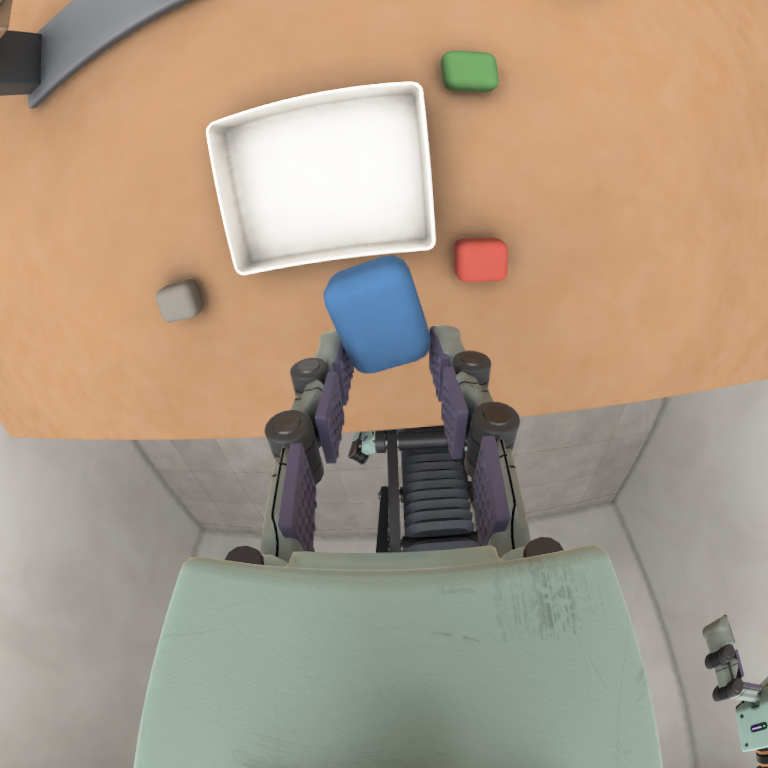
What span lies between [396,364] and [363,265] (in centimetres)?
4.1

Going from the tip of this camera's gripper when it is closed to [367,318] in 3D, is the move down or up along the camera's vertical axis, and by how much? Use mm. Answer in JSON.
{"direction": "up", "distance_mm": 18}

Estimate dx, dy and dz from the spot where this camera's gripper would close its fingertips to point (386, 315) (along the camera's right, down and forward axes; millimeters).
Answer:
(-2, -19, -21)

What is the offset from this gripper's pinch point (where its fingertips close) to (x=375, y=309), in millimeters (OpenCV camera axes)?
(-6, -21, -22)

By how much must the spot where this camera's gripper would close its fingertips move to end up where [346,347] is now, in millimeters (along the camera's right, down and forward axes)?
(-18, -9, -10)

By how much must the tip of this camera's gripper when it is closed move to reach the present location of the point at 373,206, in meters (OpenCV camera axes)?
(-0.011, -0.137, 0.103)

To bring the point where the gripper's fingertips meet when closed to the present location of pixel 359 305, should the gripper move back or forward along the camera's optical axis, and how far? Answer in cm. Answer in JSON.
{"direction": "back", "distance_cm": 2.3}

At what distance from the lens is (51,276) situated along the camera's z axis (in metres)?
0.254

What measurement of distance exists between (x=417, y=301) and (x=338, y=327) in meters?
0.031

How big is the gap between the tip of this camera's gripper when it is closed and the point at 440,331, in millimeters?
27

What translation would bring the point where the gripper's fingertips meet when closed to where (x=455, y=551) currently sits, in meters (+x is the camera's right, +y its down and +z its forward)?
(0.010, 0.036, -0.086)

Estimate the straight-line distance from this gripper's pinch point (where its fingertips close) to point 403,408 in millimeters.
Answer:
231

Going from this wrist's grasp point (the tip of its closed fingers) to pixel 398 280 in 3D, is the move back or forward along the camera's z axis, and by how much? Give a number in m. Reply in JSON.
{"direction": "back", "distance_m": 0.027}

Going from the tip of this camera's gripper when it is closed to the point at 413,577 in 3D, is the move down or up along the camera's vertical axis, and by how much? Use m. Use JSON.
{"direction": "down", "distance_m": 0.035}

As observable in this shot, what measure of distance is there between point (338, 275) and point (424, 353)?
0.148 feet

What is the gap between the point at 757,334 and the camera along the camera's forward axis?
29.0 cm

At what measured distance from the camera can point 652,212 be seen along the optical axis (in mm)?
226

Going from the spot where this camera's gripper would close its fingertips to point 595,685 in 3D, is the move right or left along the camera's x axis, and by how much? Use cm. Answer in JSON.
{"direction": "right", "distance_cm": 2.6}

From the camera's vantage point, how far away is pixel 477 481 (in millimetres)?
91

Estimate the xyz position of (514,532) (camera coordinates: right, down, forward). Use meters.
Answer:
(0.031, 0.036, 0.071)
